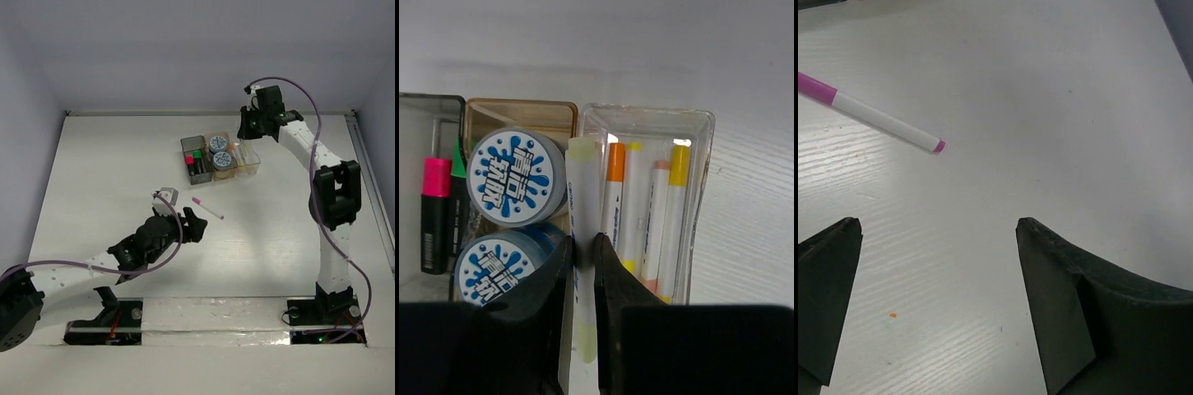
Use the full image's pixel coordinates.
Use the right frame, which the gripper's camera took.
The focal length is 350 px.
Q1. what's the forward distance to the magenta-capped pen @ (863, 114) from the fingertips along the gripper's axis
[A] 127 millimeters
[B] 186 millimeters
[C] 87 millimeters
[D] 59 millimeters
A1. A

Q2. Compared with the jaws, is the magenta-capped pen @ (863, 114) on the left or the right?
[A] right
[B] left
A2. B

